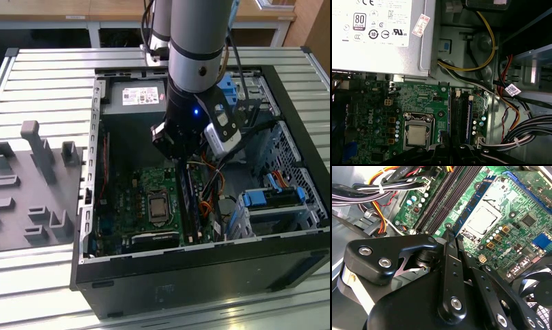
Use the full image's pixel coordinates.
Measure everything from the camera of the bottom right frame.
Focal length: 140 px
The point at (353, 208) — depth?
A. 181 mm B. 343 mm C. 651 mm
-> A. 181 mm
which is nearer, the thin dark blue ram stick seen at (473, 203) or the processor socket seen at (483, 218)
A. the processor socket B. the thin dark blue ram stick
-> B. the thin dark blue ram stick
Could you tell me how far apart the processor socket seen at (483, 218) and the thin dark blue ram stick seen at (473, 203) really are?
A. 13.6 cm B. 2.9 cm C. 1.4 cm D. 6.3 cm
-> D. 6.3 cm
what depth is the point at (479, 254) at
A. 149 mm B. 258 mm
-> B. 258 mm
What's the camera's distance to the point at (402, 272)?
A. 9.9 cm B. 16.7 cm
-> A. 9.9 cm
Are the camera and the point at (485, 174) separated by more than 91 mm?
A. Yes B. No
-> A. Yes
